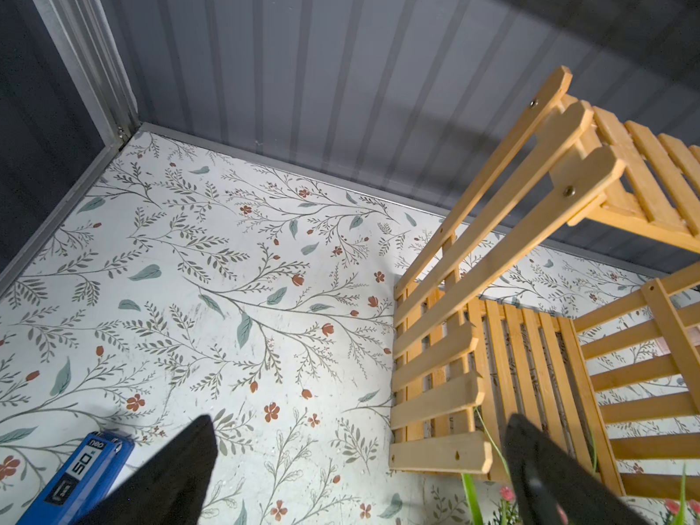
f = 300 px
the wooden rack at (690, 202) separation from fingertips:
22.4cm.
